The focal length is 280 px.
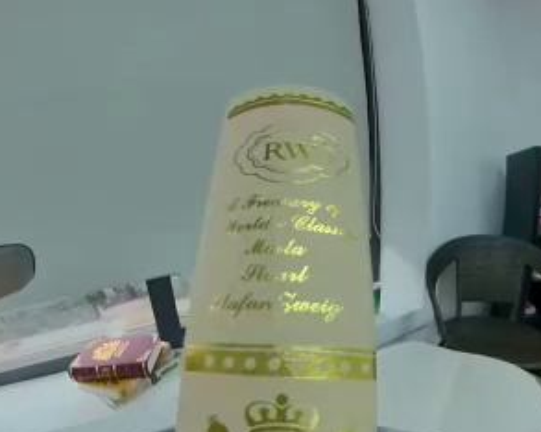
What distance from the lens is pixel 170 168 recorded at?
82.0 cm

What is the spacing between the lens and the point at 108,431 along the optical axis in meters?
0.466

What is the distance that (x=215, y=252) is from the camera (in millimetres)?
84

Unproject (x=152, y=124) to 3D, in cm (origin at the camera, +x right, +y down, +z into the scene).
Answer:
(-33.6, -27.2, 79.5)

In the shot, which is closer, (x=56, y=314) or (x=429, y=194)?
(x=56, y=314)

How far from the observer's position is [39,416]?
0.494 meters

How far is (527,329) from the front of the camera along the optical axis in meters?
0.730

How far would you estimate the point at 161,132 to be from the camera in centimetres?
80.7

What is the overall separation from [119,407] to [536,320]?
69.66 inches

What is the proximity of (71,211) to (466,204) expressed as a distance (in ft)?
4.799

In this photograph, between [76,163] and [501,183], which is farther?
[501,183]

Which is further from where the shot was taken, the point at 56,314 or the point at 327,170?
the point at 56,314

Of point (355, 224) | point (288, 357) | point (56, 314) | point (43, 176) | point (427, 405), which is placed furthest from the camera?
point (56, 314)

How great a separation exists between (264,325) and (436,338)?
1.245 metres

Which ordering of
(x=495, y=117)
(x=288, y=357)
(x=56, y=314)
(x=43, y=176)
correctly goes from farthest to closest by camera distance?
(x=495, y=117)
(x=56, y=314)
(x=43, y=176)
(x=288, y=357)

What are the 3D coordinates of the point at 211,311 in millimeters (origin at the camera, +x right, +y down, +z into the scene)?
(-17, 26, 74)

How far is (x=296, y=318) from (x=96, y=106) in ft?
2.895

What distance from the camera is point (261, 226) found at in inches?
3.23

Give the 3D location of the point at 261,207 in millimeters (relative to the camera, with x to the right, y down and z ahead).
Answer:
(-3, -3, 85)

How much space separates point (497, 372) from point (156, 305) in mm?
937

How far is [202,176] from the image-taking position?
863mm

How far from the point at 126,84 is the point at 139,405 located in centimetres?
86.1

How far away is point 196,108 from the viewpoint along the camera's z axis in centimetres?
85.3
